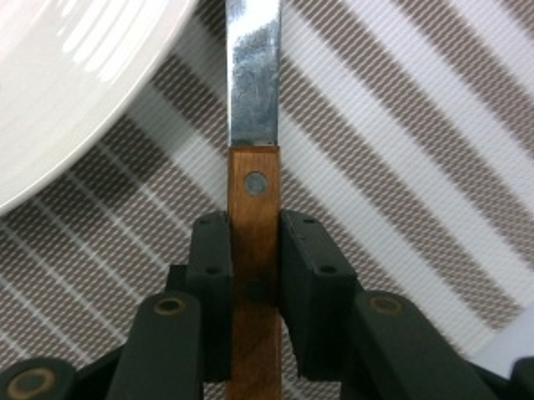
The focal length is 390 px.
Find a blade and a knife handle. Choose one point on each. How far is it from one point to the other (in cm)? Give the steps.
Blade: at (249, 110), depth ≈ 9.2 cm
Knife handle: at (255, 399), depth ≈ 9.2 cm
Offset in the image plane ≈ 6.8 cm
Depth offset = 9.2 - 9.2 = 0.0 cm
Total distance = sqrt(offset in the image plane^2 + depth offset^2) = sqrt(6.8^2 + 0.0^2) = 6.8 cm
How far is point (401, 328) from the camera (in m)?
0.061
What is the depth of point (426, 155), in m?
0.120
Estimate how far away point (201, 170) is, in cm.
11.9
